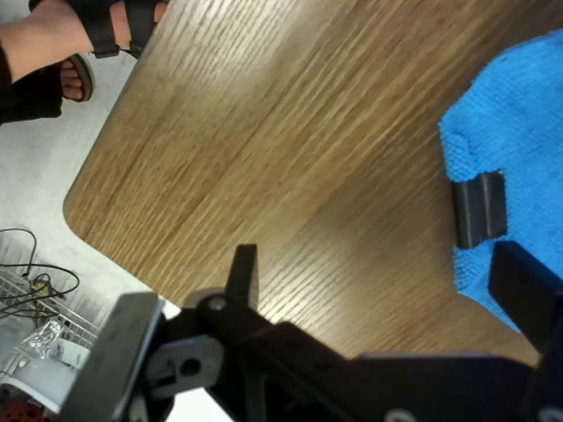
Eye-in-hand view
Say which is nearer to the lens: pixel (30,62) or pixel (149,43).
pixel (149,43)
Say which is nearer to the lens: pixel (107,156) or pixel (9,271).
pixel (107,156)
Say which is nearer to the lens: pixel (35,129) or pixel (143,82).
pixel (143,82)
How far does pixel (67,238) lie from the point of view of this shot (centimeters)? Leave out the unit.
121.8
